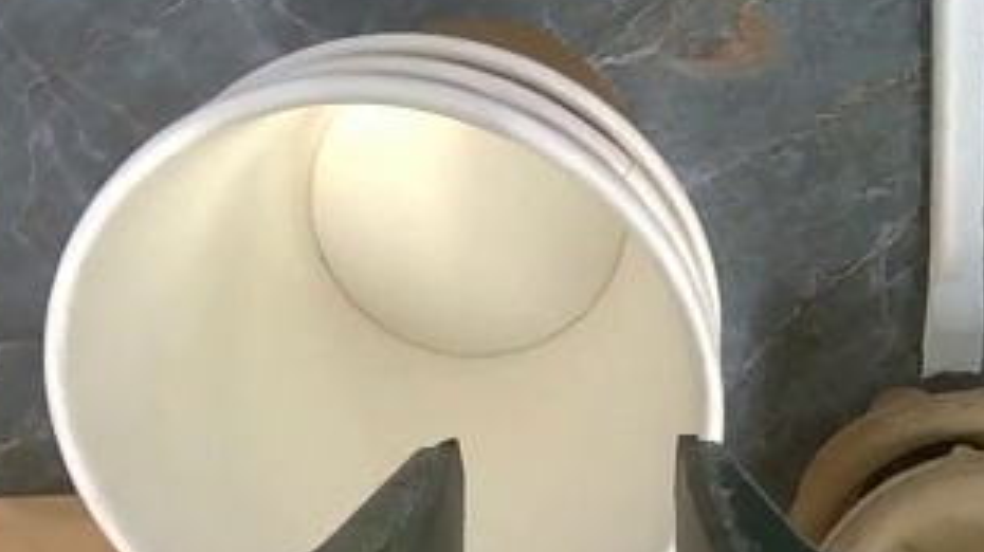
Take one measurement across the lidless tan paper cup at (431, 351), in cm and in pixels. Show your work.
Real span ≈ 8.5 cm
Endpoints: (64, 260), (717, 423)
Span in the image = √((717 − 64)² + (423 − 260)²) = 673 px
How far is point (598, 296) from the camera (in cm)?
24.4
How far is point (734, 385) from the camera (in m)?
0.289
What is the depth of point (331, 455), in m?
0.212
